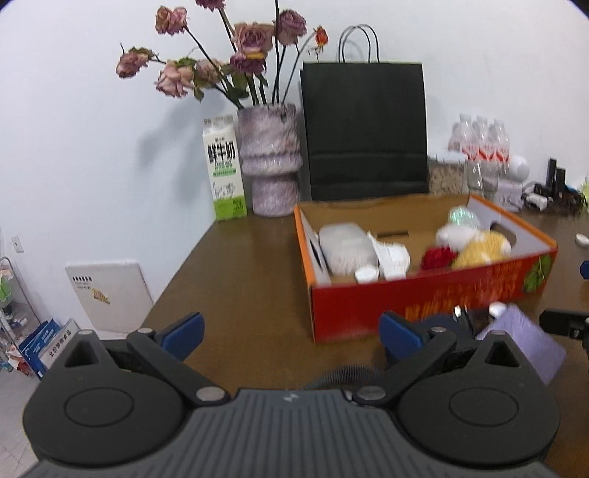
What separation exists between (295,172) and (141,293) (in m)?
0.695

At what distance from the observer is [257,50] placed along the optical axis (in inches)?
14.72

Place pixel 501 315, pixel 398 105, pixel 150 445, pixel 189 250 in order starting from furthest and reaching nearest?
pixel 189 250
pixel 398 105
pixel 501 315
pixel 150 445

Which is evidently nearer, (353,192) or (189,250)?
(353,192)

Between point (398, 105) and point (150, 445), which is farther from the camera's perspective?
point (398, 105)

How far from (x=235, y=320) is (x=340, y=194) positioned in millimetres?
370

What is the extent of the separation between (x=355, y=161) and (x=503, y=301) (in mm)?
396

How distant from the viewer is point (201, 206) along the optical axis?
72.3 centimetres

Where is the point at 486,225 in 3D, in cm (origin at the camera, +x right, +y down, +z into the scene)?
(33.0, -3.6, 38.2)

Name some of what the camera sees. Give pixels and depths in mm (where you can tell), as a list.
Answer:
- black paper bag [364, 129]: 512 mm
- purple cloth [523, 342]
- yellow plush toy [479, 250]: 274 mm
- milk carton [225, 169]: 576 mm

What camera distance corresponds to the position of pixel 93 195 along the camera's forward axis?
71.9 cm

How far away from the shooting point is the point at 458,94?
542mm

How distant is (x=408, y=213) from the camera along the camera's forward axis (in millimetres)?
440

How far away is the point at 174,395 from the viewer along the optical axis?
0.180ft

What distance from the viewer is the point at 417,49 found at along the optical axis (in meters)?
0.502

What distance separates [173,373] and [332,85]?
0.561 metres

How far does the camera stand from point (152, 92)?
0.585 m

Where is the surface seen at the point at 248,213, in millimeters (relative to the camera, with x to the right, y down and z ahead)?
(-103, -79, 640)
